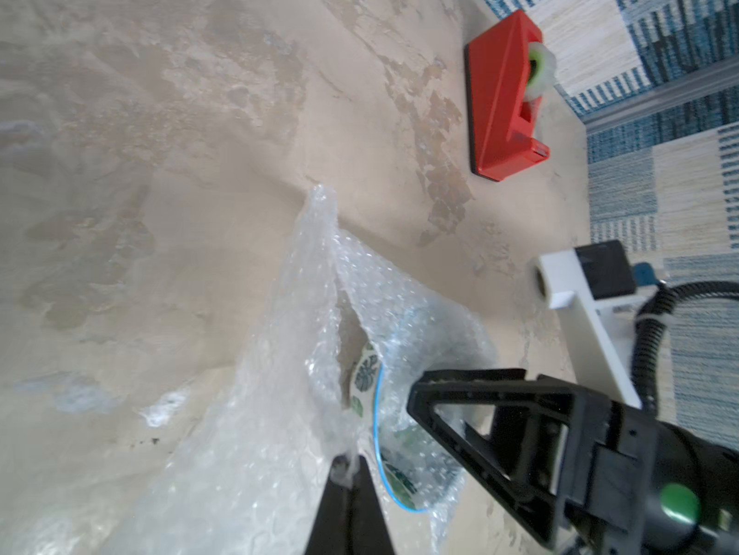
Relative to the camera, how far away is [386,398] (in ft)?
0.68

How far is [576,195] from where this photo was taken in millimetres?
571

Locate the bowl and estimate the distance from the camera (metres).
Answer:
(363, 380), 0.213 metres

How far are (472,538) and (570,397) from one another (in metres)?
0.28

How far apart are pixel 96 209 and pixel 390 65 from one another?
24.6 centimetres

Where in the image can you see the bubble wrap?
(261, 432)

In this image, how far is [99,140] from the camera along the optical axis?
144mm

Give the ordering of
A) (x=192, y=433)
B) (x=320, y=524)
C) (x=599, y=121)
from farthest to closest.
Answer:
(x=599, y=121)
(x=192, y=433)
(x=320, y=524)

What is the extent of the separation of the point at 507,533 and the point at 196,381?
416 mm

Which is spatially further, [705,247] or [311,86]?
[705,247]

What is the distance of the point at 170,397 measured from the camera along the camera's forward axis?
0.531 feet

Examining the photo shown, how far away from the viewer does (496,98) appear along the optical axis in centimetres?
34.0

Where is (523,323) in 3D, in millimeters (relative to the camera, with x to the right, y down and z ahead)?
(204, 56, 427)

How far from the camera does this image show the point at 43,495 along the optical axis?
13.2 cm

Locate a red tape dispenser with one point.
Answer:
(504, 95)

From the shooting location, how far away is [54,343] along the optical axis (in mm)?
134

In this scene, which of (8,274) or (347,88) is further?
(347,88)

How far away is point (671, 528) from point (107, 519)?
262 millimetres

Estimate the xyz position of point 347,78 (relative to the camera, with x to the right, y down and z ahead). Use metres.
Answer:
(-0.018, -0.147, 0.241)

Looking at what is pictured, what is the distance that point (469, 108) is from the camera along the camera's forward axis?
0.35m
